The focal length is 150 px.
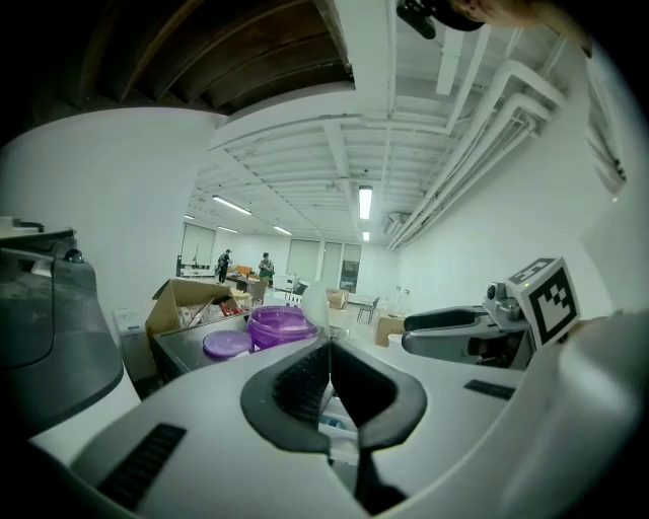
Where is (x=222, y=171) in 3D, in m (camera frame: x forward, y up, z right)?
(2.302, 1.674, -1.927)

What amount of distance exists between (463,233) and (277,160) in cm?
278.2

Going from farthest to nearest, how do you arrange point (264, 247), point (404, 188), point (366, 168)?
point (264, 247)
point (404, 188)
point (366, 168)

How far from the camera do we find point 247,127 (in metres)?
1.131

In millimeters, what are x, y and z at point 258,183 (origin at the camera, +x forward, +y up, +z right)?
(2558, 1452, -1271)

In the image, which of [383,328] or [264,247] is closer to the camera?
[383,328]

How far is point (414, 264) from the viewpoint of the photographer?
11.558ft

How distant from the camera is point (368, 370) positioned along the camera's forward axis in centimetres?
6.8

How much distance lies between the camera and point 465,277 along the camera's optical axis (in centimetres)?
141.8

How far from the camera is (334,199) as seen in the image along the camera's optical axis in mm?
3074

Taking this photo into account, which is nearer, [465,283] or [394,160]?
[465,283]

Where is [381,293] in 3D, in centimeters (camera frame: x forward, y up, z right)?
(475.3, -104.9, 181.2)

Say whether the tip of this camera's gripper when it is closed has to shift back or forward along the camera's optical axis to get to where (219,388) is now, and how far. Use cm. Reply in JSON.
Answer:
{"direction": "back", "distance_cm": 6.5}

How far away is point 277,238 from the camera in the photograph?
5008 millimetres

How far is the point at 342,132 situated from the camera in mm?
1388

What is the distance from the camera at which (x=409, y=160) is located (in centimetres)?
159.4

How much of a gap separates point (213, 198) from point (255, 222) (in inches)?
72.35

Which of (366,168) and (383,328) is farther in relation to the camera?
(383,328)

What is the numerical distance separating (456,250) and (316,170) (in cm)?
233.2

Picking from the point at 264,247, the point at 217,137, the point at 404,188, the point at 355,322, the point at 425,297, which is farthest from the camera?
the point at 264,247

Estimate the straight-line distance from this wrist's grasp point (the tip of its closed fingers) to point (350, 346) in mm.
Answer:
19

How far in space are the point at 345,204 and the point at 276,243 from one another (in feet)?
9.218

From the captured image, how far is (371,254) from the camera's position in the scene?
16.213 ft

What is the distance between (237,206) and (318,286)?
401.9 centimetres

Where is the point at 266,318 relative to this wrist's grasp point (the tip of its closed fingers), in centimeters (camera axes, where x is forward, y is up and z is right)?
(27.7, -10.4, -17.0)

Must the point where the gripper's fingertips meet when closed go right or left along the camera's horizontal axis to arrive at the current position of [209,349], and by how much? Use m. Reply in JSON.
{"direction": "left", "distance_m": 0.344}

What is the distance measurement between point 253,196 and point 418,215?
11.782ft
